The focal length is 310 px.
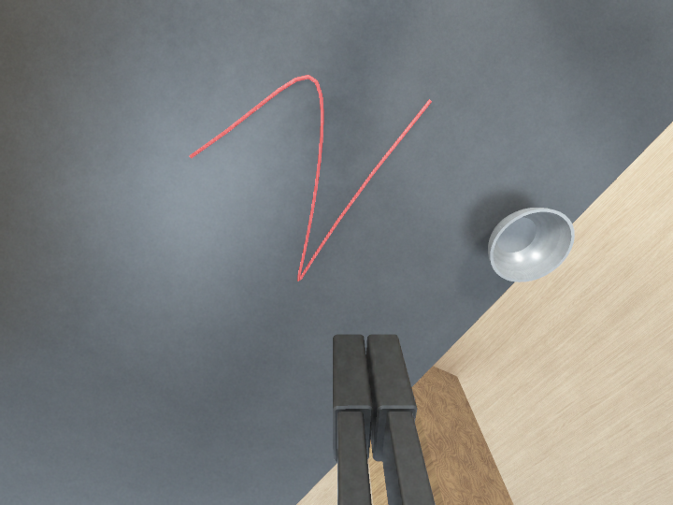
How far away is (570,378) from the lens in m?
1.786

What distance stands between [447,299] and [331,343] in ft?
0.516

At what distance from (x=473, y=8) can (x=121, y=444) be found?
72.2 cm

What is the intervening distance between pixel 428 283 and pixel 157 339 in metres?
0.347

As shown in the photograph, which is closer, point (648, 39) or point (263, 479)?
point (648, 39)

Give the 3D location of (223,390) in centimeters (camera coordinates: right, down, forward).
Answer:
(-16.1, 19.7, 45.0)

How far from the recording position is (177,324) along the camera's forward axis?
0.393m

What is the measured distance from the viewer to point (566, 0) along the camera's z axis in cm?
24.9

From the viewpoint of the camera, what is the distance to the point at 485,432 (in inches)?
78.93

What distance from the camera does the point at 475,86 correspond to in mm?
276

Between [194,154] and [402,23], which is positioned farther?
[194,154]

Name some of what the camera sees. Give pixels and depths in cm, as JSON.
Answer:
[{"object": "bowl", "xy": [530, 244], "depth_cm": 34.5}]

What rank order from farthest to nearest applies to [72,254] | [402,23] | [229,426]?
[229,426]
[72,254]
[402,23]

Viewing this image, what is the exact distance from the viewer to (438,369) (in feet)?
5.611

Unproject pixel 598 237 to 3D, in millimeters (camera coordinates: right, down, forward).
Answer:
(1142, -67, 1371)

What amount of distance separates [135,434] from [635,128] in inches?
29.30

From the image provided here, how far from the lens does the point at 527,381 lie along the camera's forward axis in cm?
178.9

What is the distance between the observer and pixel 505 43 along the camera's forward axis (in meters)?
0.262
